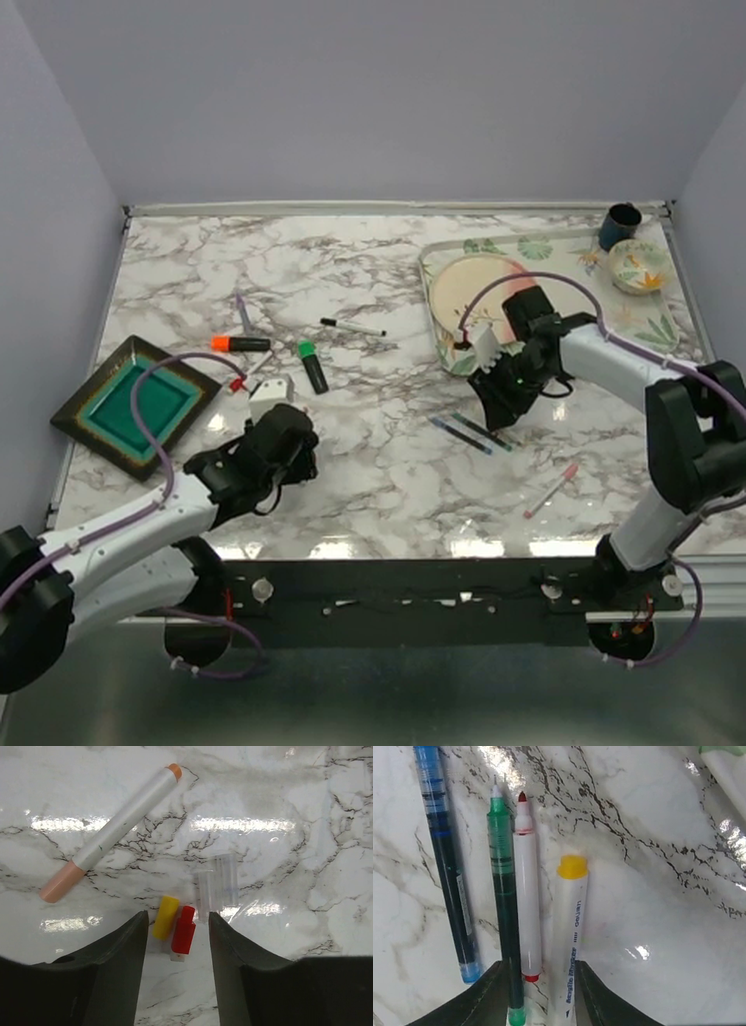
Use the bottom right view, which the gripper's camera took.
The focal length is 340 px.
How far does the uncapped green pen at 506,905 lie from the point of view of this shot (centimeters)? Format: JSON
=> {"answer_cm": 14.9}
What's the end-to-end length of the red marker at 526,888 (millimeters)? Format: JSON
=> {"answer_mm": 85}
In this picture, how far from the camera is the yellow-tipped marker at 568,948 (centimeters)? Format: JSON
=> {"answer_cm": 15.1}
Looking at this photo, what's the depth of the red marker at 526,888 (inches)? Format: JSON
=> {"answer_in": 5.7}
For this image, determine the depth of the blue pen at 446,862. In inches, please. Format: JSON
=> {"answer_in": 5.7}
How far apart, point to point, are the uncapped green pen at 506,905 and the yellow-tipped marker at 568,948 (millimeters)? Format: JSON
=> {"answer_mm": 33}
